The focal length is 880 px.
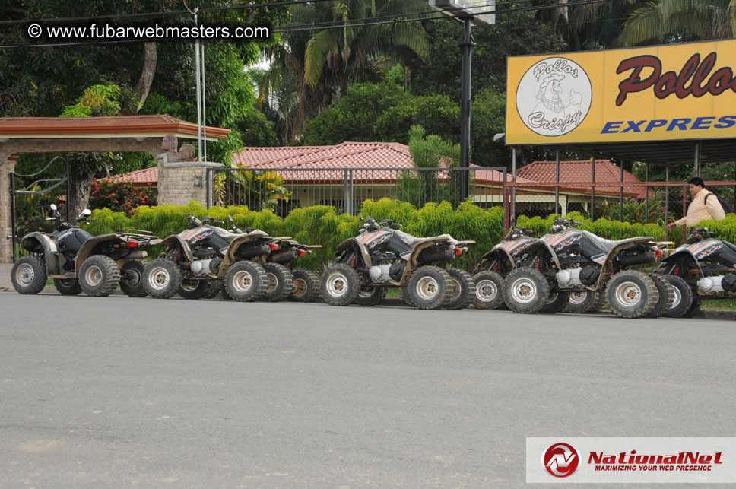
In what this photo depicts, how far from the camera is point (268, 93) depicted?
154ft

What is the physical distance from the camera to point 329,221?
1552 centimetres

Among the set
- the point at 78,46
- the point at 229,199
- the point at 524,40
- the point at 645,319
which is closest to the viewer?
the point at 645,319

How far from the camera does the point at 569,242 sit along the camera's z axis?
482 inches

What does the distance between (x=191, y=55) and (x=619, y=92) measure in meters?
15.3

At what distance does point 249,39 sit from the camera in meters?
27.8

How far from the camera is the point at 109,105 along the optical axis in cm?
2389

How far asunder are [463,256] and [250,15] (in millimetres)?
15930

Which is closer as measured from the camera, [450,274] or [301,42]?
[450,274]

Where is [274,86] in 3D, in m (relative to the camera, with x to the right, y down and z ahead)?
(-4.96, -8.35, 46.19)

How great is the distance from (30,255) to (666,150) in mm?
14057

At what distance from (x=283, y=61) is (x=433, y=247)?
3463 cm

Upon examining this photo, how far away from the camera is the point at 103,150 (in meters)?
20.2

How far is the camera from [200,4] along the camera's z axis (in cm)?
2539

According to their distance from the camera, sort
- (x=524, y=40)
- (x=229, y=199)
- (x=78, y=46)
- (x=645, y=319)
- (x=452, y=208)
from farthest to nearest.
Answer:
(x=524, y=40)
(x=78, y=46)
(x=229, y=199)
(x=452, y=208)
(x=645, y=319)

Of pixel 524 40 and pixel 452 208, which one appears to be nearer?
pixel 452 208

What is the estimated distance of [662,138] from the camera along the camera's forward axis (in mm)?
16250

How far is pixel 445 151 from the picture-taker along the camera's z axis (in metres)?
20.5

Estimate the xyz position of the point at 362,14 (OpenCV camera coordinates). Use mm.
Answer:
(-279, -11263, 42781)

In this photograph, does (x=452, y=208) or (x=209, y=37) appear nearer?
(x=452, y=208)

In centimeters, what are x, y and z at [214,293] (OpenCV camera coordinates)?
(-263, 85, 1503)

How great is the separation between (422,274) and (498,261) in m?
1.33

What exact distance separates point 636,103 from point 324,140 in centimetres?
2655
